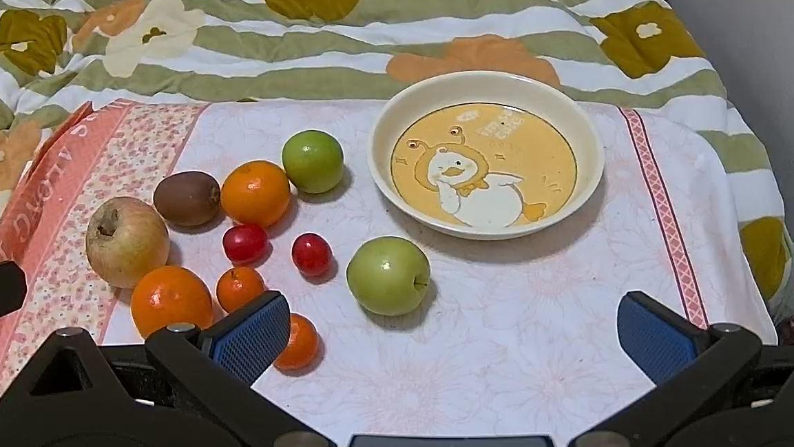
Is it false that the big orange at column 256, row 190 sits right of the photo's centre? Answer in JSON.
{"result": "yes"}
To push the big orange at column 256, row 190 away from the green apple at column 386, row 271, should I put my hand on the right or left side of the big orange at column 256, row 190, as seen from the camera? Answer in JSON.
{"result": "right"}
